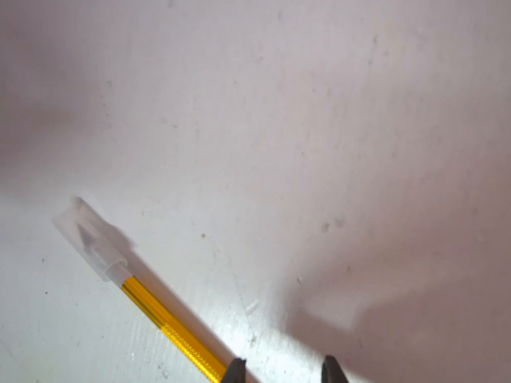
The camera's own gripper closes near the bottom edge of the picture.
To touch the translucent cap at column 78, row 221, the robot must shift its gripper 11.0cm left, 1.9cm up and 6.6cm forward.
